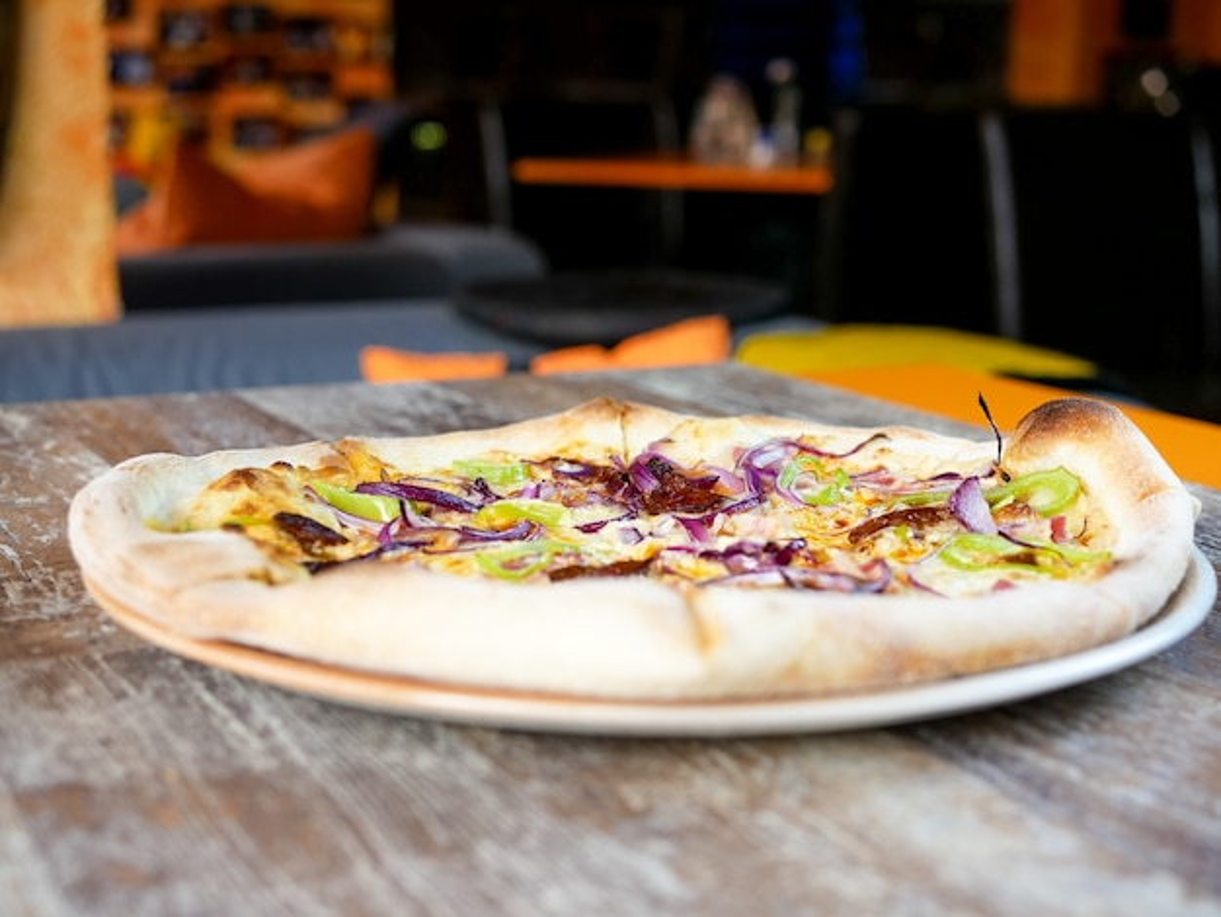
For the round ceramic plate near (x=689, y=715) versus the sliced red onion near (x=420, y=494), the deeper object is the sliced red onion.
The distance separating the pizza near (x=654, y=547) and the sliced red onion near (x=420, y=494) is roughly 9 cm.
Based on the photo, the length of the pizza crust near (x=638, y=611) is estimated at 28 cm.
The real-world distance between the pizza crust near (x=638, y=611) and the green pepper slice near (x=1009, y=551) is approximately 15 cm.
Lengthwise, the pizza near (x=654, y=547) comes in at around 33 cm.
